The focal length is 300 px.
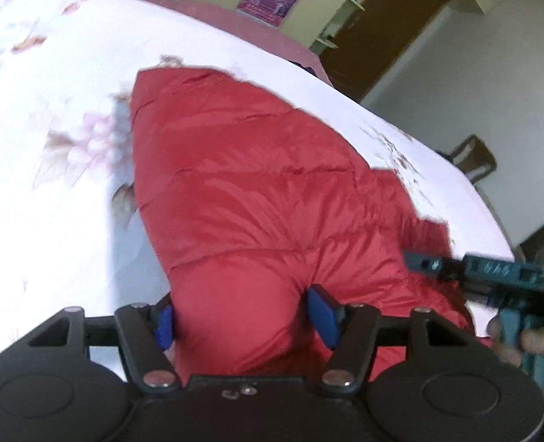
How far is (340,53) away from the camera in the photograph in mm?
2849

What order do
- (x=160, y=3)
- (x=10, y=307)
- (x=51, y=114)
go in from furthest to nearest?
(x=160, y=3) → (x=51, y=114) → (x=10, y=307)

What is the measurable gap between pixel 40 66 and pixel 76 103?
0.075 m

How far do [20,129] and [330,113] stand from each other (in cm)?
47.0

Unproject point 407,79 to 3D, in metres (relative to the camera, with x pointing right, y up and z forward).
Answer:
(1.579, 1.597, 2.960)

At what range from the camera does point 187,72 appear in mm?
198

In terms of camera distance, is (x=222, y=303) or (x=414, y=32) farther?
(x=414, y=32)

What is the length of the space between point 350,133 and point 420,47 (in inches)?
131.31

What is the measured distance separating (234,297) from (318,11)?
2.638 m

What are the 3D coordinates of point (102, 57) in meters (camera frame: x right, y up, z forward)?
(-0.173, 0.173, 0.248)

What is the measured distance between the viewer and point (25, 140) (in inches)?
6.05

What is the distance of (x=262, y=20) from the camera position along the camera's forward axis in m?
2.068

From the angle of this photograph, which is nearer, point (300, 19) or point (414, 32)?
point (300, 19)

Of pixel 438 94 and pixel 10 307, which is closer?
pixel 10 307

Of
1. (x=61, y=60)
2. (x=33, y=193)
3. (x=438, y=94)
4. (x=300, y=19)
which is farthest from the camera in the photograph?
(x=438, y=94)

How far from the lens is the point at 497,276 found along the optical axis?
0.176m

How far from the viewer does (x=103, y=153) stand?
184 mm

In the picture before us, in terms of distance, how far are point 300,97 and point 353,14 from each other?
283.6cm

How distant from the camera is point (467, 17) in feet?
7.253

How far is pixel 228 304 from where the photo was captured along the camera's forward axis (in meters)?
0.114

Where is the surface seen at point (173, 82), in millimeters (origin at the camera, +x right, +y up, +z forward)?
(-67, 97, 188)

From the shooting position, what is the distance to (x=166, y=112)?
16.9 centimetres

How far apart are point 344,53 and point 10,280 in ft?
11.241
